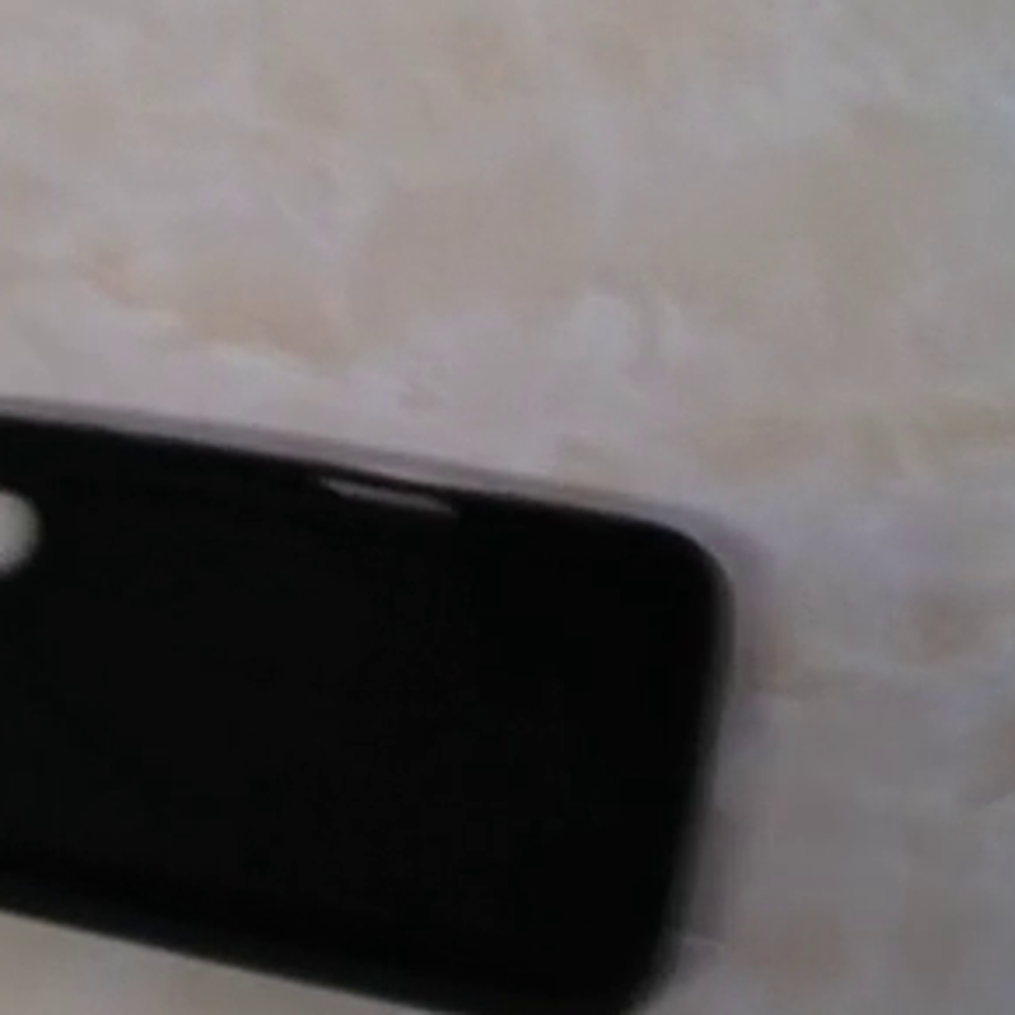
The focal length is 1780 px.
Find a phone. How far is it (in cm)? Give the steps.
Location: (358, 726)
Edge pixels: (152, 944), (266, 450)
Span in pixels = √((266 − 152)² + (944 − 450)²) = 507 px
Actual span ≈ 7.9 cm
Depth = focal length × actual span / span in pixels = 1780 × 7.9 / 507 = 27.7 cm
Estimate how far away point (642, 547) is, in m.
0.262
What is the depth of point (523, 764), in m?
0.248
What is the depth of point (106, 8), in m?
0.342
